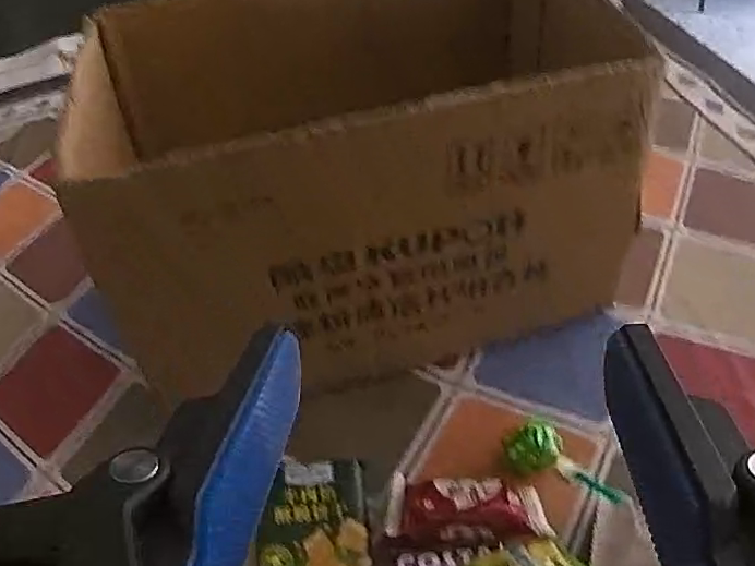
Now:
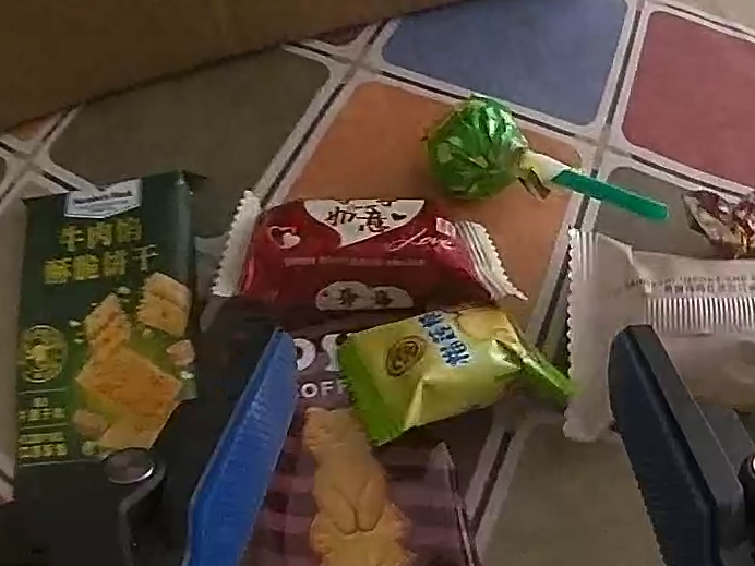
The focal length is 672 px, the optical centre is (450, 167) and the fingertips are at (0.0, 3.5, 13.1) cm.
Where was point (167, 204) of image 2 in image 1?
[349, 478]
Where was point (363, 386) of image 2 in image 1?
out of view
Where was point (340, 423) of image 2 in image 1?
out of view
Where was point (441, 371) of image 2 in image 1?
out of view
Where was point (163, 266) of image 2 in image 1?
[350, 514]
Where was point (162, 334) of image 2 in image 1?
[353, 552]
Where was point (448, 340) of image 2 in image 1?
[524, 560]
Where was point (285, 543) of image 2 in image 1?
out of view
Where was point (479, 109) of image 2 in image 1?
[533, 428]
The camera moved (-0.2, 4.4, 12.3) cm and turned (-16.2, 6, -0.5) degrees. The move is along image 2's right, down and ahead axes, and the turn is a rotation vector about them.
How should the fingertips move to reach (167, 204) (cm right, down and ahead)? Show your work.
In image 1: (349, 478)
Lens distortion: significant, but it mostly cancels in the depth
With the camera's turn undone = (349, 478) rotated by (16.2, -6, 0.5) degrees = (285, 272)
Shift in x = 285 - 167 = 118 px
Pixels from centre = 285 - 450 = -165 px
Depth = (focal length × move right - pixels from centre × move ahead) / shift = (672 × (-0.2) - (-165) × 12.3) / 118 = (-134.4 - (-2029.5)) / 118 = 1895.1 / 118 = 16.1 cm
Right of the camera ≈ -7.2 cm
Down from the camera ≈ 1.0 cm
Offset = (right, down, depth) - fingertips = (-7.2, 1.0, 16.1) - (0.0, 3.5, 13.1) = (-7.2, -2.5, 3.0) cm
Between the fingers? no
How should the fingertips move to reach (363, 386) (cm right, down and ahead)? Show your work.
In image 1: out of view, so can't triangulate
Estimated depth ≈ 13.0 cm
Right of the camera ≈ -1.8 cm
Down from the camera ≈ 4.4 cm
Offset = (right, down, depth) - fingertips = (-1.8, 4.4, 13.0) - (0.0, 3.5, 13.1) = (-1.8, 0.9, -0.1) cm
Between the fingers? yes
